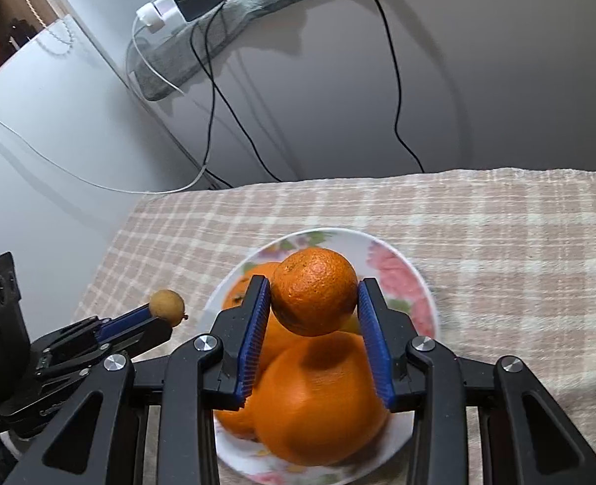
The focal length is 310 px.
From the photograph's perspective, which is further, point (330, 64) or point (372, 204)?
point (330, 64)

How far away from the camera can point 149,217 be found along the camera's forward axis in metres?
0.458

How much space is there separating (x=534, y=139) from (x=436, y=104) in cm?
14.4

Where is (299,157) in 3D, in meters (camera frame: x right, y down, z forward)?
(0.003, -0.144, 0.504)

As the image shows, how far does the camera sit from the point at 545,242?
15.7 cm

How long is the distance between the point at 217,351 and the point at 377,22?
1.098 ft

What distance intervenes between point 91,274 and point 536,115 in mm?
723

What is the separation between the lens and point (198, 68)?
39.1 centimetres

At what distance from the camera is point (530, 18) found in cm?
17.0

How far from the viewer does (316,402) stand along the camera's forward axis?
11.6 cm

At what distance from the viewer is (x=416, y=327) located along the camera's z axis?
0.508 feet

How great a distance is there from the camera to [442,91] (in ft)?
0.985

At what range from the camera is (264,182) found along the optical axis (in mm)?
607

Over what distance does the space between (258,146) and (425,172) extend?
0.943 ft

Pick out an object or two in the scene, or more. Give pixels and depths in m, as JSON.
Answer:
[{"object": "big orange", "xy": [318, 401], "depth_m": 0.116}, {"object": "tangerine", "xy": [314, 297], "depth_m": 0.110}, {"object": "white cabinet", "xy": [69, 93], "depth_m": 0.380}, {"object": "plate", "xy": [400, 282], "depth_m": 0.173}]

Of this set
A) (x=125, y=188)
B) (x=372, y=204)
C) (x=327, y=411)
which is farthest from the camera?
(x=125, y=188)

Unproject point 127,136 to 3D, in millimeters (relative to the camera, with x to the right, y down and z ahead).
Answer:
(-334, -195, 499)
